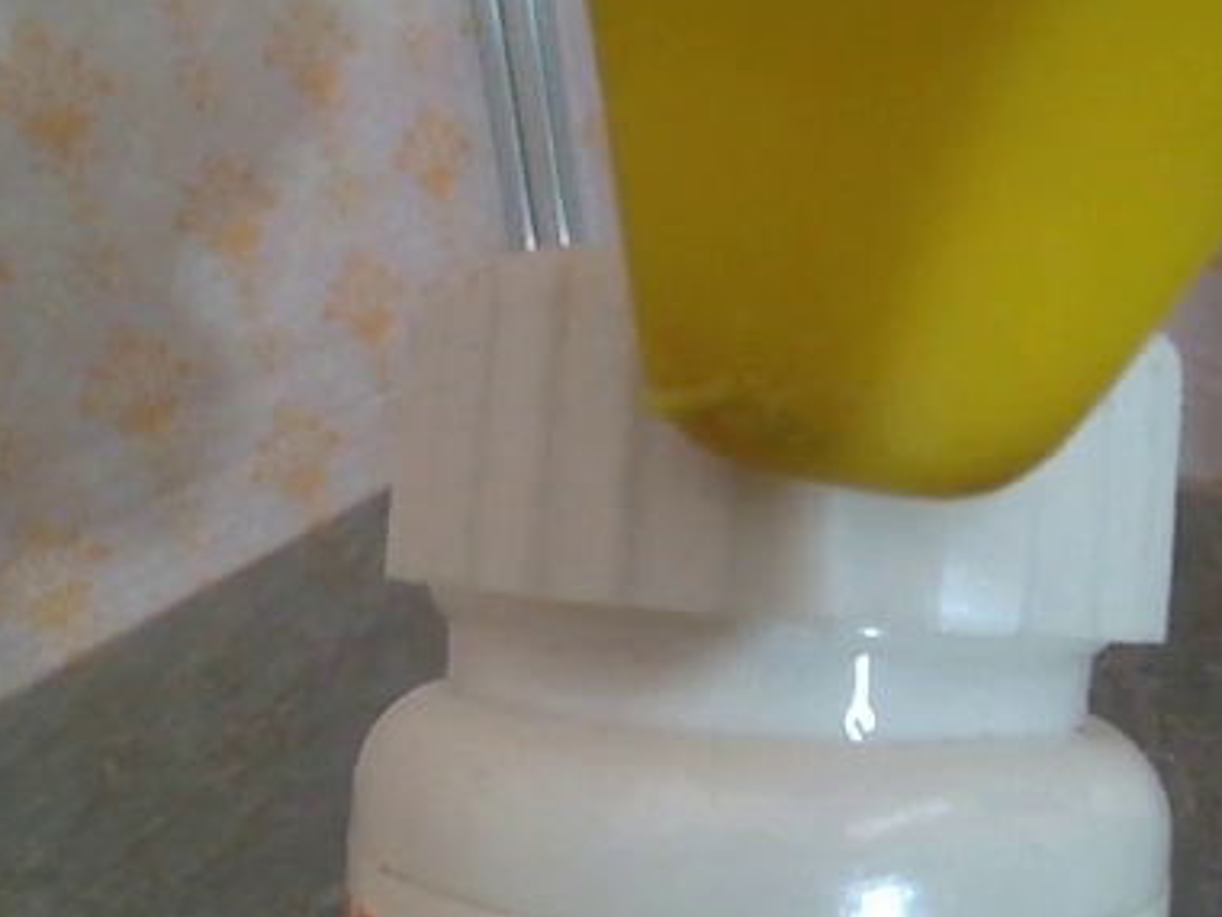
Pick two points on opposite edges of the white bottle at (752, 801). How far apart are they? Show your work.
True span: about 4.1 cm
Endpoints: (356, 784), (1166, 820)
Apparent span = sqrt((1166 - 356)^2 + (820 - 784)^2) = 811 px
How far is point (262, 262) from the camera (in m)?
0.611
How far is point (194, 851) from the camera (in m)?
0.413
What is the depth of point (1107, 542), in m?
0.060
